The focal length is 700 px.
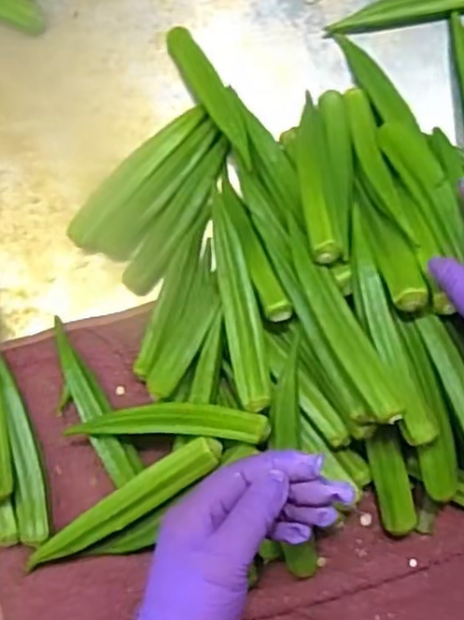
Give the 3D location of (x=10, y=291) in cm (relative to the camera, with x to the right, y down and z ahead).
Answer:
(-16.8, -1.3, 52.3)

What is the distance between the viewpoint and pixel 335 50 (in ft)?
1.77

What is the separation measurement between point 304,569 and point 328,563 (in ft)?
0.07

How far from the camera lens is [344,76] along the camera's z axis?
0.53 meters

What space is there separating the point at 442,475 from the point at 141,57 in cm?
38.1

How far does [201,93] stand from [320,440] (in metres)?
0.27

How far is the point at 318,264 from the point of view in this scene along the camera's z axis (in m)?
0.44

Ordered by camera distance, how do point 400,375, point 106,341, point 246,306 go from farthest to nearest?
1. point 106,341
2. point 246,306
3. point 400,375

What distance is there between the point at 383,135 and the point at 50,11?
11.32 inches

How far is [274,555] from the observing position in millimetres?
455

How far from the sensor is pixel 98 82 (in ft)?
1.83

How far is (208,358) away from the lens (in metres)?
0.47

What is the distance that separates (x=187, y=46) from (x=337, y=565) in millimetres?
391

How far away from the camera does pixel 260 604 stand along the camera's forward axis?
45.2cm

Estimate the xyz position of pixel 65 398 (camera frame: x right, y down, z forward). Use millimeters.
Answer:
(-118, 64, 484)

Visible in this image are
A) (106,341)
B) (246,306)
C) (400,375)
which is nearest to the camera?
(400,375)

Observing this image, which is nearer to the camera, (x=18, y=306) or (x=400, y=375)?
(x=400, y=375)

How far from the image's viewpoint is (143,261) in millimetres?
507

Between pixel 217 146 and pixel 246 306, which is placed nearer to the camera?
pixel 246 306

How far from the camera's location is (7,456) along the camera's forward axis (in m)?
0.46

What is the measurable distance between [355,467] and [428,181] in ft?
0.62

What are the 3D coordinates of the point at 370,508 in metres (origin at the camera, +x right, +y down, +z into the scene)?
(0.094, 0.136, 0.471)
